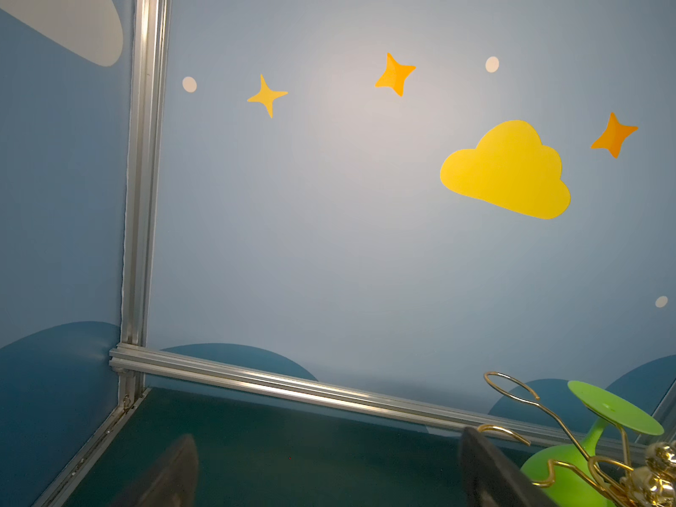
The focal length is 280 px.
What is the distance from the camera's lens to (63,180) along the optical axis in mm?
343

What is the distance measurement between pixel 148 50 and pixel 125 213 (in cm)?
22.3

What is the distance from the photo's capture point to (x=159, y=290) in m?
0.499

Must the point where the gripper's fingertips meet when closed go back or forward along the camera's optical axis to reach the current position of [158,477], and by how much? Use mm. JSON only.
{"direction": "back", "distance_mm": 21}

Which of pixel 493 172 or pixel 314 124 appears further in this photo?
pixel 493 172

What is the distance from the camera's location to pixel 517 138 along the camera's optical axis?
51.2 cm

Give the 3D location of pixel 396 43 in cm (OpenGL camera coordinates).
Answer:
(8.5, 28.9, -46.1)

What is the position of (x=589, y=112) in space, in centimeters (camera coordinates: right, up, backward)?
(41.3, 21.4, -51.5)

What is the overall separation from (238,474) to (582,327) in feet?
2.358

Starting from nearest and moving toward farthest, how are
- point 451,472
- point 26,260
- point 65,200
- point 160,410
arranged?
1. point 26,260
2. point 65,200
3. point 160,410
4. point 451,472

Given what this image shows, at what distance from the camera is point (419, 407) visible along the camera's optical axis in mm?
572

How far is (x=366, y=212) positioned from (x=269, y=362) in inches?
13.08

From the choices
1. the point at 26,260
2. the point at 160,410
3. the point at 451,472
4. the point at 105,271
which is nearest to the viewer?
the point at 26,260

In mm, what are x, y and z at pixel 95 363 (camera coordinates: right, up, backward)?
(-396, -168, -433)

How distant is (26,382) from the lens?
32.1 cm

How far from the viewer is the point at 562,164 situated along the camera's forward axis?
1.738ft

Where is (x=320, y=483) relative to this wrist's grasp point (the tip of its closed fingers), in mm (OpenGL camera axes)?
(-23, -289, -343)

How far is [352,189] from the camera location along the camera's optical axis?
499mm

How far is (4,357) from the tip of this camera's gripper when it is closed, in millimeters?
427

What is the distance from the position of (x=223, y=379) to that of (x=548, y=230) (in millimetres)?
655

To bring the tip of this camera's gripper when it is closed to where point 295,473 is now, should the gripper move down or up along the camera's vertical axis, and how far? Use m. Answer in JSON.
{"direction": "down", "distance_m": 0.276}

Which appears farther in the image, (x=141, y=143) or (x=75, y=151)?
(x=141, y=143)

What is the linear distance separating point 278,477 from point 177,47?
0.623 metres

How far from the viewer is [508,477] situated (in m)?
0.067

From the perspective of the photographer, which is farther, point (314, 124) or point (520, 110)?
point (520, 110)

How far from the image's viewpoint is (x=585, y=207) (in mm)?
552

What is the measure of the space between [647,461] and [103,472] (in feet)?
1.933
